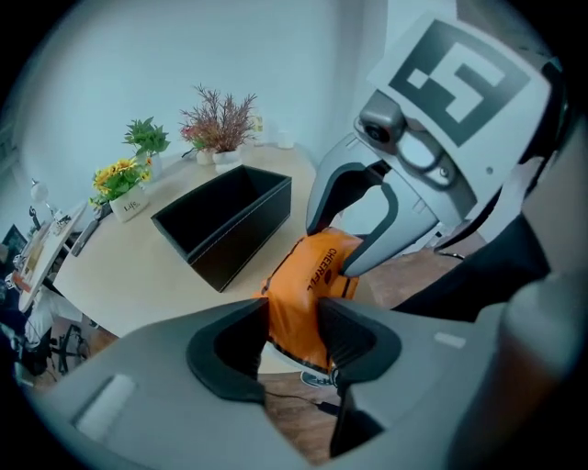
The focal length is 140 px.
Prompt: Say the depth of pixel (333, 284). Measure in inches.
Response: about 4.6 inches

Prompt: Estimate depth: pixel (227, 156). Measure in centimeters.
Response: about 39.2 centimeters

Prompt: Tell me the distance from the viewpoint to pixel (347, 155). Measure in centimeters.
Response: about 10.2 centimeters

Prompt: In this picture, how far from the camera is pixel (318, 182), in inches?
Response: about 5.1 inches

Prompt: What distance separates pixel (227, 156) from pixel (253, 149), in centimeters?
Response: about 34.0 centimeters

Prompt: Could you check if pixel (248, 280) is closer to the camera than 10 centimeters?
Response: no

